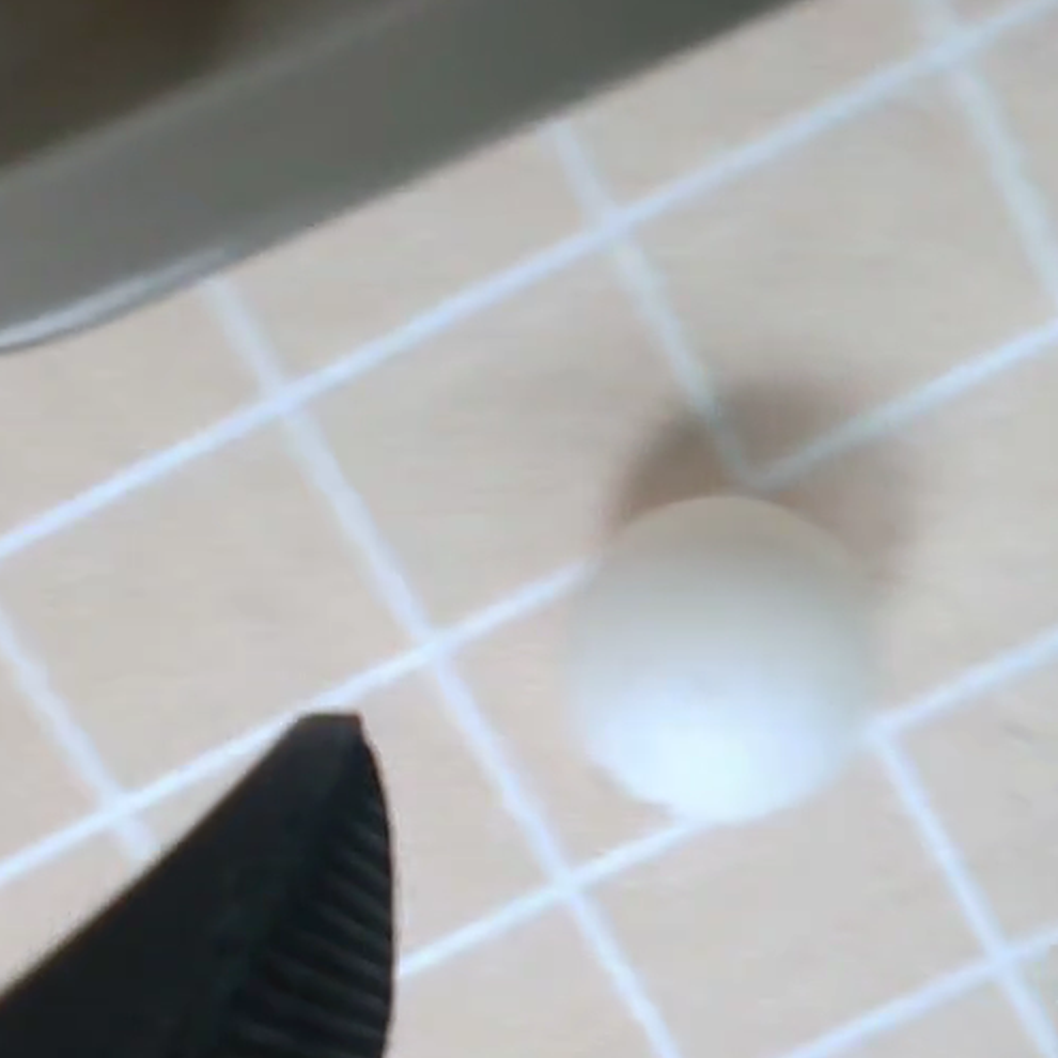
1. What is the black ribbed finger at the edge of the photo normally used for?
It is normally used for gripping and picking up objects.
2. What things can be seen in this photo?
A round white object, a black ribbed gripper finger and part of a grey object are seen over a beige surface with a grid of white lines.
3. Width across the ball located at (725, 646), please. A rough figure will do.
4 cm.
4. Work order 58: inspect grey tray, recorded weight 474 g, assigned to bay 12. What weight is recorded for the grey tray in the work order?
474 g
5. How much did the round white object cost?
The photo can't tell you that.
